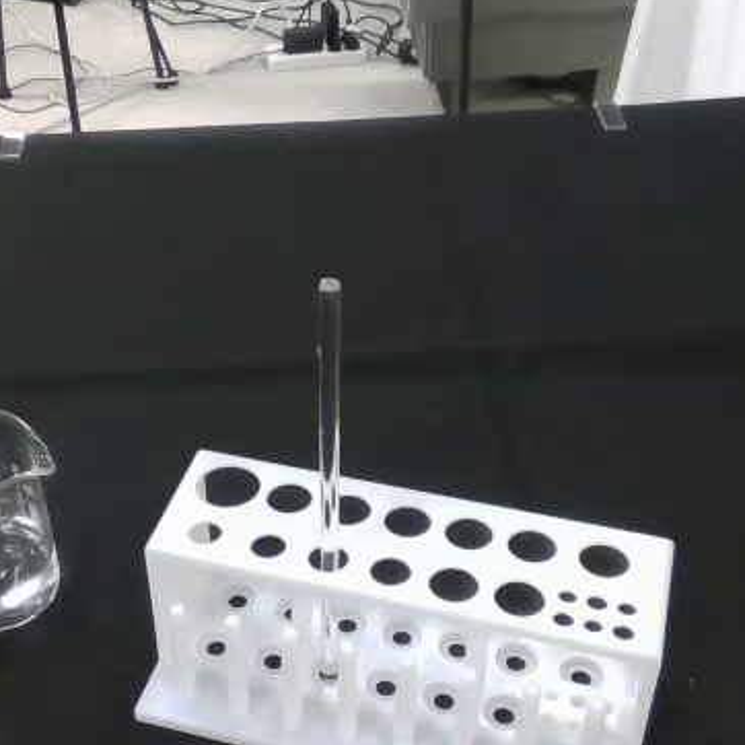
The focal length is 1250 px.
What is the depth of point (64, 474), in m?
0.738
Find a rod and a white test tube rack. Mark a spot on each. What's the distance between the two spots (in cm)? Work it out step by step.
Rod: pixel (330, 289), depth ~ 43.9 cm
White test tube rack: pixel (499, 632), depth ~ 53.1 cm
Offset in the image plane ~ 15.5 cm
Depth offset = 53.1 - 43.9 = 9.2 cm
Straight-line distance = sqrt(offset in the image plane**2 + depth offset**2) = sqrt(15.5**2 + 9.2**2) = 18.0 cm
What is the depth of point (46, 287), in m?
0.887
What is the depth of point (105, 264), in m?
0.908
